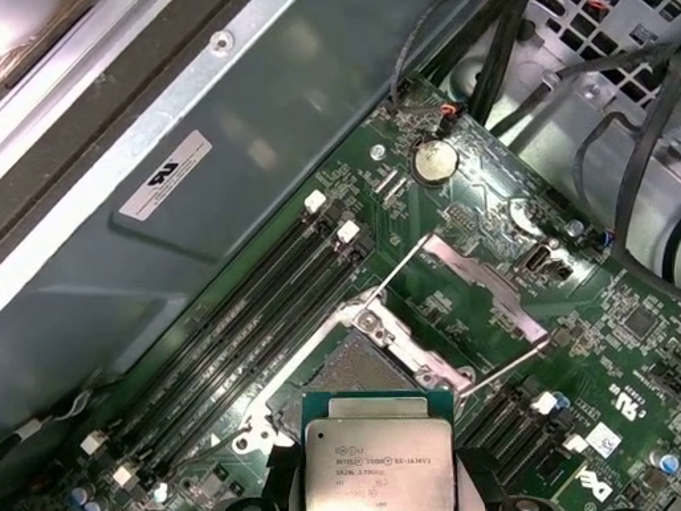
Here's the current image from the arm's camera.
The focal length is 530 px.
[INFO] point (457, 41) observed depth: 275 millimeters.
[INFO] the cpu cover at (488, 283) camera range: 247 millimeters.
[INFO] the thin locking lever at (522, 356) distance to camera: 242 millimeters.
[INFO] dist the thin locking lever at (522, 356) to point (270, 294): 122 millimeters.
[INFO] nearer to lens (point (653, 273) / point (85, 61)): Point (653, 273).
